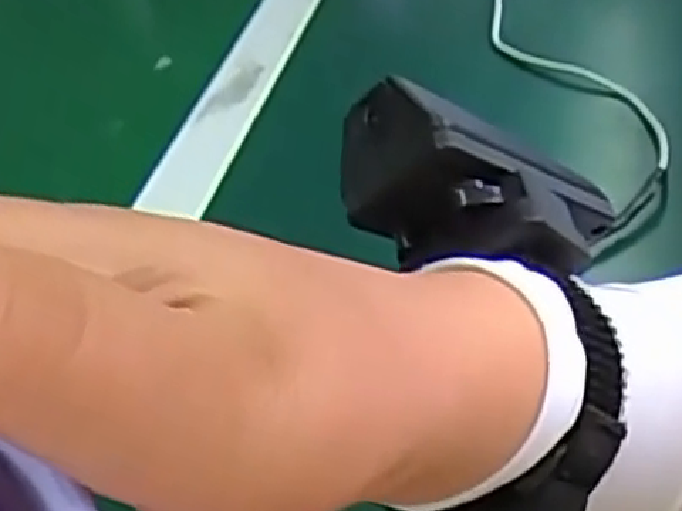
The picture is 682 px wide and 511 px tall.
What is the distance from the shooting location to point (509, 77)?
64.9 centimetres

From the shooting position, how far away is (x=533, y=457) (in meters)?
0.202

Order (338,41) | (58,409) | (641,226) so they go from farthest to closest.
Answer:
1. (338,41)
2. (641,226)
3. (58,409)

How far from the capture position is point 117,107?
142.7 cm

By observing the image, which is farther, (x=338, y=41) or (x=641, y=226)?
(x=338, y=41)

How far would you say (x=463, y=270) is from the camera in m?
0.214

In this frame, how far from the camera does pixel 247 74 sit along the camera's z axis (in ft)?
2.198

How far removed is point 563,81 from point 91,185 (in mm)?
968

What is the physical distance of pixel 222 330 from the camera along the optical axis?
13.1 cm

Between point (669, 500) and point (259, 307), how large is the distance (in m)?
0.156

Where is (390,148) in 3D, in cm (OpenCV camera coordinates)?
(1.1, -2.4, 22.7)

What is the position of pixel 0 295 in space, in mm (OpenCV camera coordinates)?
(-34, 4, 108)

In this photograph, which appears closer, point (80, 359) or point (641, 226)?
point (80, 359)

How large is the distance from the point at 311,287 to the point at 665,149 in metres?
0.398

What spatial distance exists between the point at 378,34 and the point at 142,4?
2.681 ft

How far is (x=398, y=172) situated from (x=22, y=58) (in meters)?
1.156

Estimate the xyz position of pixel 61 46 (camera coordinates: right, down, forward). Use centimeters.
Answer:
(-34.7, -26.3, 134.7)

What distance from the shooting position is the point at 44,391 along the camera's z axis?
0.110m

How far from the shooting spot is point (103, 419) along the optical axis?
0.374 ft

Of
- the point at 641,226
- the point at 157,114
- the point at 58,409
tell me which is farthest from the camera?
the point at 157,114

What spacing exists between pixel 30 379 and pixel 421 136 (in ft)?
0.418

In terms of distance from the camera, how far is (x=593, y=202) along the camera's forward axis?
0.253 meters
